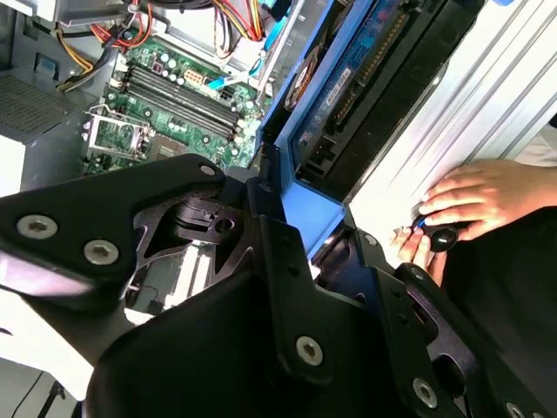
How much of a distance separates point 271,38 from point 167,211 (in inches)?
10.82

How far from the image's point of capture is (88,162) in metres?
0.448

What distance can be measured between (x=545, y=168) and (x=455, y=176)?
0.387 ft

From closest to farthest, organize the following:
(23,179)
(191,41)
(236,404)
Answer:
1. (236,404)
2. (23,179)
3. (191,41)

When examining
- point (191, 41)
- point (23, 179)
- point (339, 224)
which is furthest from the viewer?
point (191, 41)

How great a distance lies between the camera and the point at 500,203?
1.459ft

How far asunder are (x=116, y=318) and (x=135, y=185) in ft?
0.110

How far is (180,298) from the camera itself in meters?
0.422

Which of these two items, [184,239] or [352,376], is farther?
[184,239]

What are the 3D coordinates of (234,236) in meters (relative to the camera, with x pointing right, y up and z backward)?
(-0.014, -0.009, -0.112)

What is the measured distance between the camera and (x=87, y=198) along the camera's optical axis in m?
0.076

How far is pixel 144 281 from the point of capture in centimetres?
40.2

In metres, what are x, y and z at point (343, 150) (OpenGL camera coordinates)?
(0.025, 0.021, -0.129)

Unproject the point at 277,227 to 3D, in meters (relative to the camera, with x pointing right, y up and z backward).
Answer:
(0.000, -0.006, -0.095)

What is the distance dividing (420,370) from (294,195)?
73 millimetres

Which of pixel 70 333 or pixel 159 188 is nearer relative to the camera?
pixel 70 333

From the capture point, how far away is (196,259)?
19.65 inches

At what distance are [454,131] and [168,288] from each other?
422 millimetres

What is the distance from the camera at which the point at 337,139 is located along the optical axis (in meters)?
0.129

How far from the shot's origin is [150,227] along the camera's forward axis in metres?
0.090

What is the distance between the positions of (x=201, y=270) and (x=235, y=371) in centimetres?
43.9

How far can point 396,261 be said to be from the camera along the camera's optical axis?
51.4 cm
